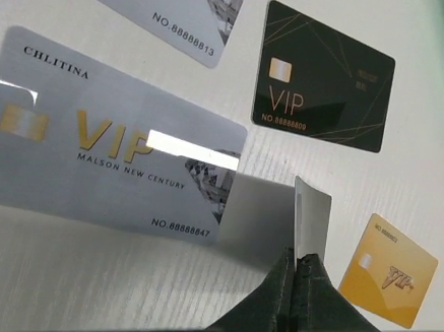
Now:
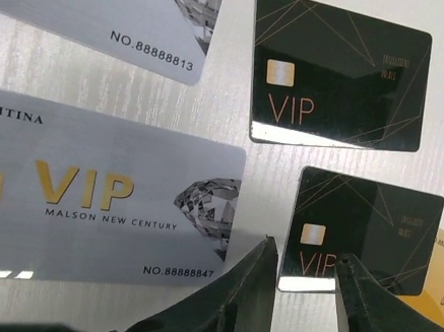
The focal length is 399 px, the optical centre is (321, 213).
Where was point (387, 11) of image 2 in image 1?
[364, 35]
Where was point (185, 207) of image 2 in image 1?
[193, 170]
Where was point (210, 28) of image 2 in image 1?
[231, 24]
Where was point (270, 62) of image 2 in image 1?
[273, 60]
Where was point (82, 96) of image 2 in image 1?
[122, 62]
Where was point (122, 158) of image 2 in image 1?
[147, 120]
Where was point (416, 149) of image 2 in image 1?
[377, 151]
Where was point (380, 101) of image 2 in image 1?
[353, 106]
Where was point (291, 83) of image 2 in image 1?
[287, 80]
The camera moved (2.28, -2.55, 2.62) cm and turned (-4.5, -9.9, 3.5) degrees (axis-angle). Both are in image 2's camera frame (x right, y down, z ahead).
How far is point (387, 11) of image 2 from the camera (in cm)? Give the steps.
In image 1: (364, 35)
Lens distortion: small
Without the rotation = (364, 35) rotated by (4.5, 9.9, -3.5) degrees = (426, -15)
Parallax in x = 426 - 387 = 39 px
Pixels from centre = 426 - 321 = 105 px
Depth = (focal length * move right - pixels from centre * move ahead) / parallax = (399 * 2.28 - 105 * 2.62) / 39 = (909.72 - 275.1) / 39 = 634.62 / 39 = 16.3 cm
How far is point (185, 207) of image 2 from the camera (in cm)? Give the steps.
In image 1: (193, 170)
Lens distortion: small
Without the rotation = (193, 170) rotated by (4.5, 9.9, -3.5) degrees = (262, 146)
Parallax in x = 262 - 185 = 77 px
Pixels from centre = 262 - 321 = -59 px
Depth = (focal length * move right - pixels from centre * move ahead) / parallax = (399 * 2.28 - (-59) * 2.62) / 77 = (909.72 - (-154.58)) / 77 = 1064.3 / 77 = 13.8 cm
